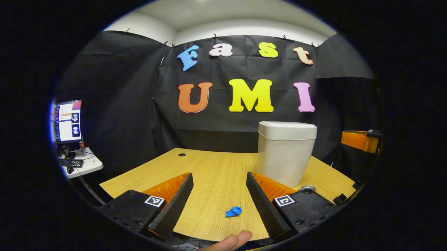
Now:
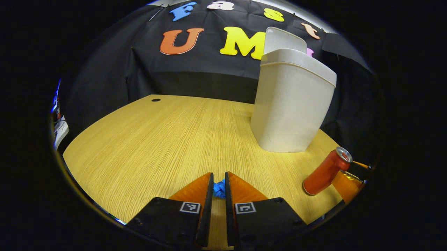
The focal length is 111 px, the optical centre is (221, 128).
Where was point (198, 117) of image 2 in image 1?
[217, 171]
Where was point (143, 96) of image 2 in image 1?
[169, 148]
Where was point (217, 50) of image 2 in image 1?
[226, 108]
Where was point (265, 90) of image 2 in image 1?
[260, 154]
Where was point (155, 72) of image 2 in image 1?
[177, 128]
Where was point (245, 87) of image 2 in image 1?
[253, 140]
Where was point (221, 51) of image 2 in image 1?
[230, 108]
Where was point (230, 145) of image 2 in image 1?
[239, 191]
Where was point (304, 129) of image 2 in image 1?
[289, 176]
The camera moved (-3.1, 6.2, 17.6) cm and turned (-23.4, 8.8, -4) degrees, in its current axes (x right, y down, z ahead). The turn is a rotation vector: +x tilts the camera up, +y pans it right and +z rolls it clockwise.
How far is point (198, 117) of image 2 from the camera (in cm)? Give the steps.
Match in image 1: (217, 171)
Lens distortion: too large to triangulate
Estimated depth: about 40.8 cm
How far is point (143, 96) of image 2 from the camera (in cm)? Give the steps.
Match in image 1: (169, 148)
Lens distortion: too large to triangulate
Estimated depth: about 65.2 cm
